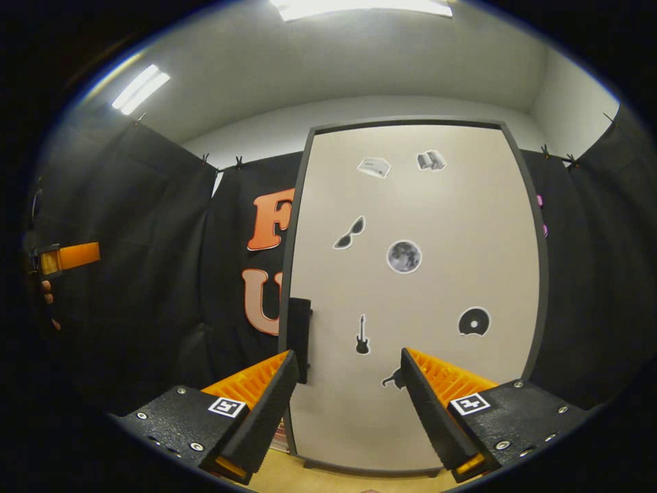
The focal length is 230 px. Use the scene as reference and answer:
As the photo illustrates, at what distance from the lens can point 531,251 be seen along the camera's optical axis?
215 millimetres

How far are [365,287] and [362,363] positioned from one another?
133 millimetres

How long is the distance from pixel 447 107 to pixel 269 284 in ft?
7.285

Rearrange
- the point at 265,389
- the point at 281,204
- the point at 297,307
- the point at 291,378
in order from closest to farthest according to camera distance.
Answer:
the point at 265,389 < the point at 291,378 < the point at 297,307 < the point at 281,204

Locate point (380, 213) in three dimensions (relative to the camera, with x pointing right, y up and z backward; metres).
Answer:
(0.081, 0.058, -0.330)

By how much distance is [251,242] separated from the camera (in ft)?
3.198

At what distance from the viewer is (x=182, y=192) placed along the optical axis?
105.6cm

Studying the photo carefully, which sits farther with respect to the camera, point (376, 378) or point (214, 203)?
point (214, 203)

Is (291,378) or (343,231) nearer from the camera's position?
(291,378)

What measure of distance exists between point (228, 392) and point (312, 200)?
1.156 feet

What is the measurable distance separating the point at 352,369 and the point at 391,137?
46.1cm

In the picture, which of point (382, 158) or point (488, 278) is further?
point (382, 158)

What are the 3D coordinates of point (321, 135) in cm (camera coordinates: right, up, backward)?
(-1.9, 27.4, -42.5)

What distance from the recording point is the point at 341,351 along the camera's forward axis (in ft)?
0.979

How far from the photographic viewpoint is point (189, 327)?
0.868 metres

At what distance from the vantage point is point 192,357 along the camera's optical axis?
805 millimetres

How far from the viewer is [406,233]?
12.07 inches

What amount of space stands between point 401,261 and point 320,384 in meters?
0.262

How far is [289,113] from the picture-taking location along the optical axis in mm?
1764

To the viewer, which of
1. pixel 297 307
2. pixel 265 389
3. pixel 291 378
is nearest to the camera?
pixel 265 389

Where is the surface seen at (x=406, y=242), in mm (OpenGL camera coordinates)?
(113, 7, -303)

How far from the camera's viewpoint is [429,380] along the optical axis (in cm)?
9.0

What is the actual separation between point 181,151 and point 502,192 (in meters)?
1.605
